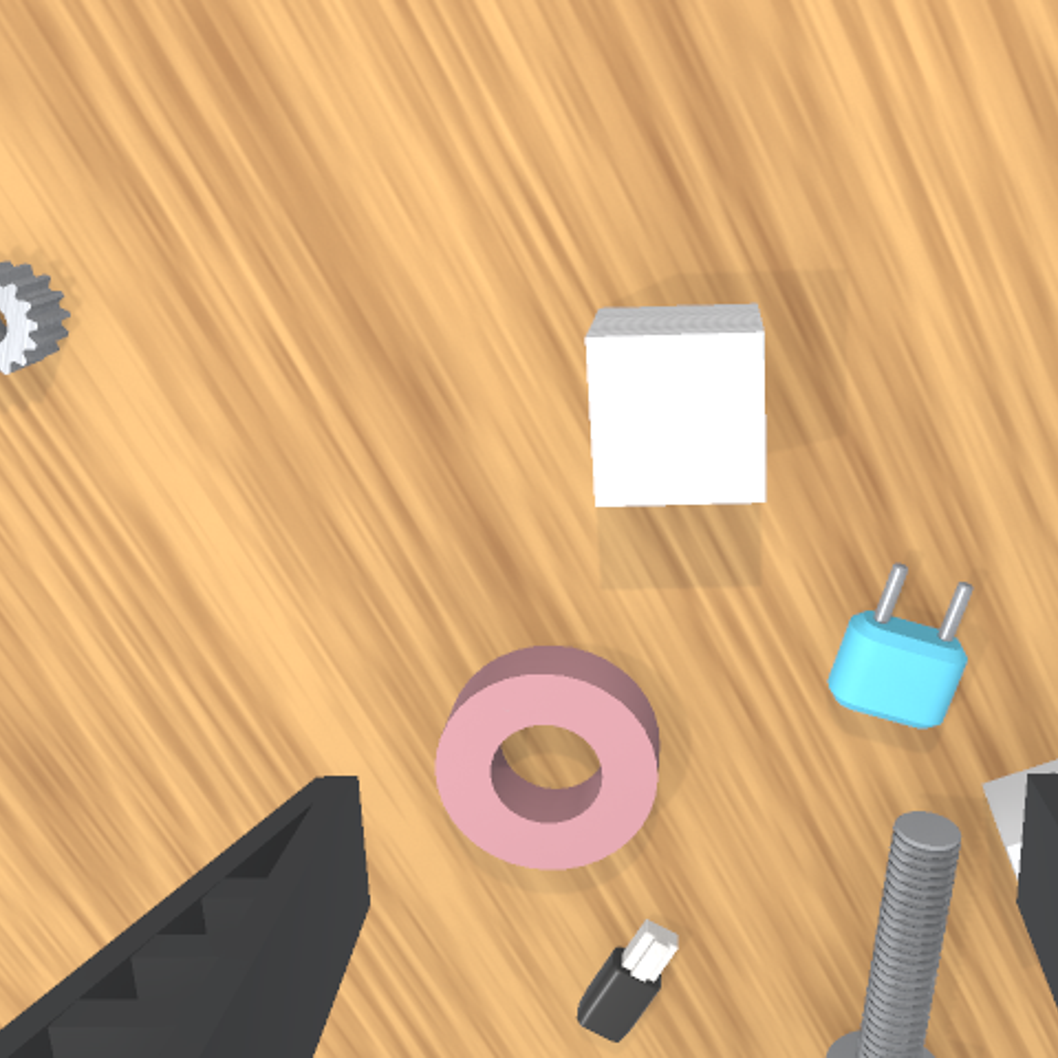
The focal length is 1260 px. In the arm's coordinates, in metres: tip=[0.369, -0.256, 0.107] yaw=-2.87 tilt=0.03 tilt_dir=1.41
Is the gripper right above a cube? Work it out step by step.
Cube: pixel (677, 404)
Where the gripper would land: (699, 415)
Gap right in the picture ≈ -0.006 m
Gap up in the picture ≈ 0.003 m
Picture right, in the arm's axes = (cos(yaw), sin(yaw)) = (cos(-2.87), sin(-2.87)) = (-0.963, -0.268)
Picture up, in the arm's axes = (-sin(yaw), cos(yaw)) = (0.268, -0.963)
Move = gap right * picture right + gap up * picture up = -0.006 * (-0.963, -0.268) + 0.003 * (0.268, -0.963) = (0.007, -0.001) m
New position = tip + move = (0.369, -0.256) + (0.007, -0.001) = (0.376, -0.257) m
Length of the move = sqrt(0.007^2 + (-0.001)^2) = 0.007 m
Lined up (within 0.02 m)? 0.007 < 0.02, so yes
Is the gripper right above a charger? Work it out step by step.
Charger: pixel (900, 660)
Where the gripper would land: (699, 415)
Gap right in the picture ≈ 0.055 m
Gap up in the picture ≈ -0.075 m
Picture right, in the arm's axes = (cos(yaw), sin(yaw)) = (cos(-2.87), sin(-2.87)) = (-0.963, -0.268)
Picture up, in the arm's axes = (-sin(yaw), cos(yaw)) = (0.268, -0.963)
Move = gap right * picture right + gap up * picture up = 0.055 * (-0.963, -0.268) + (-0.075) * (0.268, -0.963) = (-0.073, 0.057) m
New position = tip + move = (0.369, -0.256) + (-0.073, 0.057) = (0.296, -0.199) m
Length of the move = sqrt((-0.073)^2 + 0.057^2) = 0.093 m
Lined up (within 0.02 m)? 0.093 >= 0.02, so no
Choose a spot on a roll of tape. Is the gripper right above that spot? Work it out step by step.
Roll of tape: pixel (534, 810)
Where the gripper would land: (699, 415)
Gap right in the picture ≈ -0.049 m
Gap up in the picture ≈ -0.127 m
Picture right, in the arm's axes = (cos(yaw), sin(yaw)) = (cos(-2.87), sin(-2.87)) = (-0.963, -0.268)
Picture up, in the arm's axes = (-sin(yaw), cos(yaw)) = (0.268, -0.963)
Move = gap right * picture right + gap up * picture up = -0.049 * (-0.963, -0.268) + (-0.127) * (0.268, -0.963) = (0.013, 0.135) m
New position = tip + move = (0.369, -0.256) + (0.013, 0.135) = (0.382, -0.121) m
Length of the move = sqrt(0.013^2 + 0.135^2) = 0.136 m
Lined up (within 0.02 m)? 0.136 >= 0.02, so no
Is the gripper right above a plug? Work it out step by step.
Plug: pixel (627, 984)
Where the gripper would land: (699, 415)
Gap right in the picture ≈ -0.022 m
Gap up in the picture ≈ -0.189 m
Picture right, in the arm's axes = (cos(yaw), sin(yaw)) = (cos(-2.87), sin(-2.87)) = (-0.963, -0.268)
Picture up, in the arm's axes = (-sin(yaw), cos(yaw)) = (0.268, -0.963)
Move = gap right * picture right + gap up * picture up = -0.022 * (-0.963, -0.268) + (-0.189) * (0.268, -0.963) = (-0.029, 0.188) m
New position = tip + move = (0.369, -0.256) + (-0.029, 0.188) = (0.340, -0.068) m
Length of the move = sqrt((-0.029)^2 + 0.188^2) = 0.190 m
Lined up (within 0.02 m)? 0.190 >= 0.02, so no
